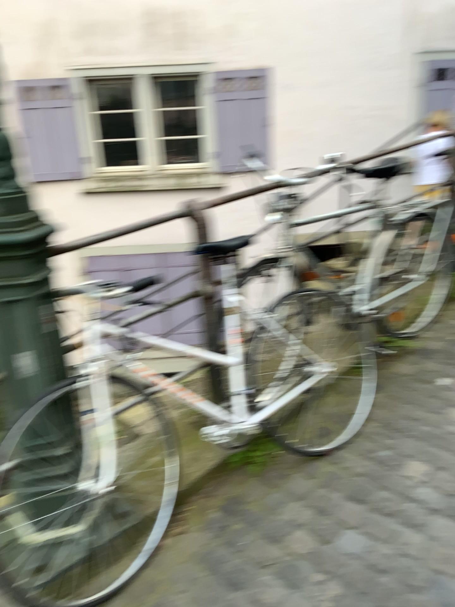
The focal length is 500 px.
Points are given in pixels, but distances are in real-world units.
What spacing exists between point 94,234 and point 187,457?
3.13 feet

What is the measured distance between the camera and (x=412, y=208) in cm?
272

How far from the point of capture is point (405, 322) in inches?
117

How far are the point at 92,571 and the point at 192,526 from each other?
0.35 m

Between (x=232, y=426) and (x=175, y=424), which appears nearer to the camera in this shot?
(x=232, y=426)

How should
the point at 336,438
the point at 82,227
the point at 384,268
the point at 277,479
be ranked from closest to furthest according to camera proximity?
the point at 82,227, the point at 277,479, the point at 336,438, the point at 384,268

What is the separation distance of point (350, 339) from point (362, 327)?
0.34 feet

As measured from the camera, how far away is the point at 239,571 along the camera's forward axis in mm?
1574

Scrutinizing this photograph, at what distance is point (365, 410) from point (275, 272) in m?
0.74

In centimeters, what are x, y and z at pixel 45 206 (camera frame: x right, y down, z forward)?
(-55, -28, 150)

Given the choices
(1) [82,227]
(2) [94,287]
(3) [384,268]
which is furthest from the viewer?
(3) [384,268]

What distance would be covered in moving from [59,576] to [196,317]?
0.97 metres

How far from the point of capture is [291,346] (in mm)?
1985

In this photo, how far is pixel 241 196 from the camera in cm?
199

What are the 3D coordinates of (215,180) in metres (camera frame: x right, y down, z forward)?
(-0.05, -0.48, 1.97)

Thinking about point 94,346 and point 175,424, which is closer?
point 94,346

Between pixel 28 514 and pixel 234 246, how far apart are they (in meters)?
1.12

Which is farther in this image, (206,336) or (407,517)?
(206,336)

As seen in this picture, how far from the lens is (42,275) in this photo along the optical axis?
1364 mm

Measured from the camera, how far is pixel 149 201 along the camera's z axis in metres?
1.74

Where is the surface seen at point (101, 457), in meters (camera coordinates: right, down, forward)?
(-0.40, 0.49, 1.58)

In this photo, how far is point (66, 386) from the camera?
4.98 feet

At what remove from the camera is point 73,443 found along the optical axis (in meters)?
1.56
